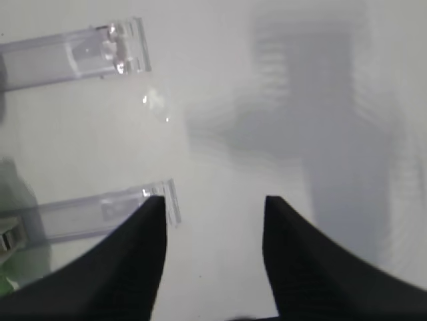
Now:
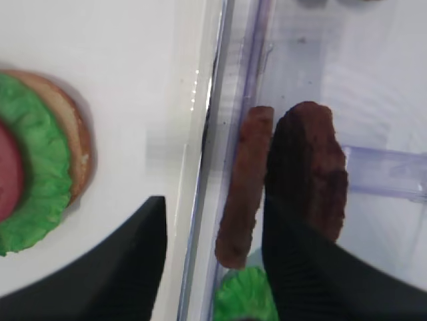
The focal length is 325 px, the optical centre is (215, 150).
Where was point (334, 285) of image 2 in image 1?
on the gripper
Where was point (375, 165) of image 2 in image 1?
[48, 55]
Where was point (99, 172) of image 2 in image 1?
out of view
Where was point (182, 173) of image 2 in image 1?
out of view
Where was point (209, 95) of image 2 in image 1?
out of view
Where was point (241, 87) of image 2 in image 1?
out of view
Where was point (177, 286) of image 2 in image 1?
out of view
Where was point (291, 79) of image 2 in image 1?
out of view
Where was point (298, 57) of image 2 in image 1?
out of view
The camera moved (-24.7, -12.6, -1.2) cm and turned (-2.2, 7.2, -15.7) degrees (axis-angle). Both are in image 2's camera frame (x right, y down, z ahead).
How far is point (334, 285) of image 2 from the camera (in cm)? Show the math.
Same point in image 1: it moves with the camera, so can't triangulate
Depth ≈ 6.5 cm
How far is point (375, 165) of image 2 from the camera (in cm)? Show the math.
Same point in image 1: (48, 55)
Lens distortion: small
Corrected for the turn = (48, 55) rotated by (2.2, -7.2, 15.7) degrees = (28, -17)
Parallax in x = 28 - 375 = -347 px
Pixels from centre = 28 - 215 = -187 px
Depth = (focal length · move right - pixels from centre · move ahead) / parallax = (325 · (-24.7) - (-187) · (-1.2)) / (-347) = (-8027.5 - 224.4) / (-347) = -8251.9 / (-347) = 23.8 cm
